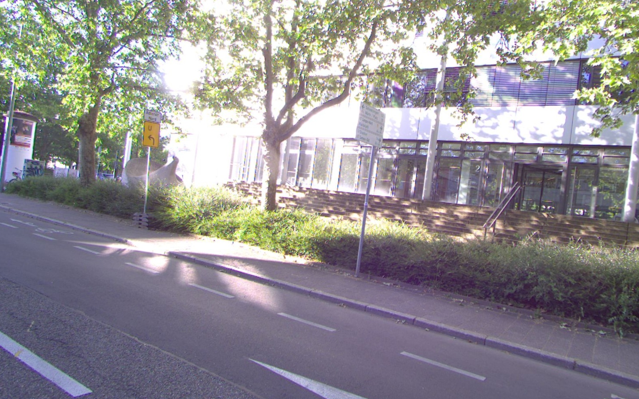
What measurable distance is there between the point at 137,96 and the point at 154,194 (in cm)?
1094

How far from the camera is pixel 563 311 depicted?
6.96 metres

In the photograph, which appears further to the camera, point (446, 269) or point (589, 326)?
point (446, 269)

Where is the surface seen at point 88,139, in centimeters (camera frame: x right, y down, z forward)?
(-912, -227, 1799)

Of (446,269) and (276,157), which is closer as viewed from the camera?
(446,269)

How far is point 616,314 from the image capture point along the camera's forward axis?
6.54 meters

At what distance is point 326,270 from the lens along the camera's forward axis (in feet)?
31.9

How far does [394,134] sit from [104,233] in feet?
51.4

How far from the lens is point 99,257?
874 cm

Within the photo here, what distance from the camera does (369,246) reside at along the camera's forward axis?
9.71 metres

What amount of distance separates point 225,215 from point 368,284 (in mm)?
5590

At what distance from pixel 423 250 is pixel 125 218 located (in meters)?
10.7

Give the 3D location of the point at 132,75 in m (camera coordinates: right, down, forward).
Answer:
(-8.92, -5.71, 21.67)

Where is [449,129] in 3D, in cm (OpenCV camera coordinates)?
(673, -350, 2167)

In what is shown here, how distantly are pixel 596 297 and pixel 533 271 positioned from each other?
1.08 meters

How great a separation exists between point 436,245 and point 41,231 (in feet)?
32.3

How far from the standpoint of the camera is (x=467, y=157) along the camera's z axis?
21824 mm

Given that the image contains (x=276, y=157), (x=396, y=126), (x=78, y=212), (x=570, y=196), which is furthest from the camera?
(x=396, y=126)

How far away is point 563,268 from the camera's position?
742 cm

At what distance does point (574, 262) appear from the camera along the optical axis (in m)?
7.31

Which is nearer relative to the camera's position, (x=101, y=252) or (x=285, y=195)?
(x=101, y=252)

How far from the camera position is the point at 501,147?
966 inches

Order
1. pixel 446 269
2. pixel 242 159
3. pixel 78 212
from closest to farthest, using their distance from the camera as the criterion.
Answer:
1. pixel 446 269
2. pixel 78 212
3. pixel 242 159
